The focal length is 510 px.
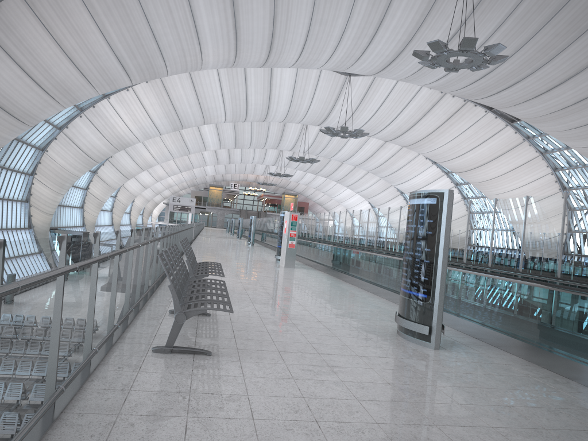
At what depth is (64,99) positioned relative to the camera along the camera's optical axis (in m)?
28.1

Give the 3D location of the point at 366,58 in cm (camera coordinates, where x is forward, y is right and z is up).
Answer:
(3063, 433, 976)

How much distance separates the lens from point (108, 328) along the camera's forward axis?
4999mm

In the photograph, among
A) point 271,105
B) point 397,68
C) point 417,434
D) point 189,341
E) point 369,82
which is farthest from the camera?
point 271,105

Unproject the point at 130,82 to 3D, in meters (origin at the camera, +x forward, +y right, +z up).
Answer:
(30.08, -9.68, 8.12)

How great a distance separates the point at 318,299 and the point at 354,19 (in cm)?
2113

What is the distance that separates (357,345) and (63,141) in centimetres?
4126

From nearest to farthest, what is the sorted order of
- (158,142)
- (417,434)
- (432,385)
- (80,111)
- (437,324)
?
(417,434), (432,385), (437,324), (80,111), (158,142)

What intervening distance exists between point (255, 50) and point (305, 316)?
962 inches

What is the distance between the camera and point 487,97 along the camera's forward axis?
3411cm

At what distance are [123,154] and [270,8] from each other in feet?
128

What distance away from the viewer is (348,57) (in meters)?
30.7

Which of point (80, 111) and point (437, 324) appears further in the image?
point (80, 111)

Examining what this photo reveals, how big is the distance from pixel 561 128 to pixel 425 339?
1335 inches

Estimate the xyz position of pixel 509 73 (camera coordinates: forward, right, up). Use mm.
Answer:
(30039, 12720, 8655)

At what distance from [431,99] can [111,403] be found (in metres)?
43.8

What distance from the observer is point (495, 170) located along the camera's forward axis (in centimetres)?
4912

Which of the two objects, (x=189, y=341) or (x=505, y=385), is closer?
(x=505, y=385)

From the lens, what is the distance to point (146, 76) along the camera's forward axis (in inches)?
1172

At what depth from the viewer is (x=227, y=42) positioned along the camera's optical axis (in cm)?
2766

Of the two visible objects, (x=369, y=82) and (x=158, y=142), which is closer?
(x=369, y=82)

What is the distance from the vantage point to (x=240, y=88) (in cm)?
4246

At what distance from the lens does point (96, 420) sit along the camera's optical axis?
3.01 m
